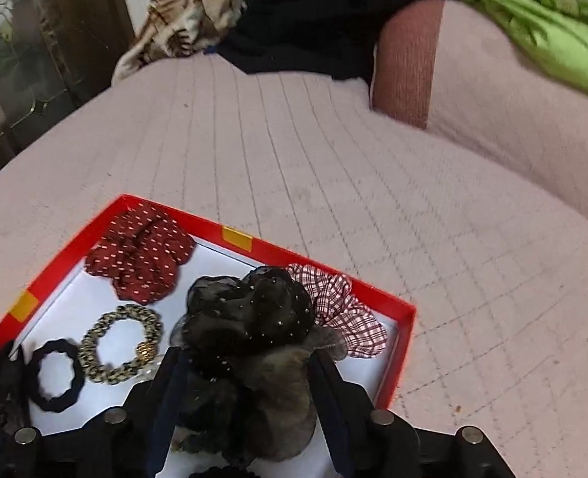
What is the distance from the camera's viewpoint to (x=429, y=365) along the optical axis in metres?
0.19

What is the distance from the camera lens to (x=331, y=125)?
0.40 m

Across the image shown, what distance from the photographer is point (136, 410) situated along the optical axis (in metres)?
0.07

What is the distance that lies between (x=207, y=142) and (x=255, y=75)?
20.2 centimetres

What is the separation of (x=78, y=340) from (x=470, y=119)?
0.53 meters

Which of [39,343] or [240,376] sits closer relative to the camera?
[240,376]

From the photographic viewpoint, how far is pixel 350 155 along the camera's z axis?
351 millimetres

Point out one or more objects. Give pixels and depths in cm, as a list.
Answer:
- dark sheer scrunchie (252, 320): 13.3 cm

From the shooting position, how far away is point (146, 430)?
64 mm

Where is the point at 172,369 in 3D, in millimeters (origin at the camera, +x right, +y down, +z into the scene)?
(-40, 44, 94)

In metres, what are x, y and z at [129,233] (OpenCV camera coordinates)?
(-0.125, -0.007, 0.219)

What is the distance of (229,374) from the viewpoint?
0.13 metres

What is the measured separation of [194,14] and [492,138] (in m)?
0.60

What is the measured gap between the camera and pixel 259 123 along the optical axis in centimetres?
39.1

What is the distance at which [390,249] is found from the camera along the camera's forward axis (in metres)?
0.26

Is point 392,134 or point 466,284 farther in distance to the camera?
point 392,134

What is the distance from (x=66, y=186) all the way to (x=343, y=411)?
1.360ft

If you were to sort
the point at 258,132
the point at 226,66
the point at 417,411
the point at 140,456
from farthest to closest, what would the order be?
the point at 226,66, the point at 258,132, the point at 417,411, the point at 140,456
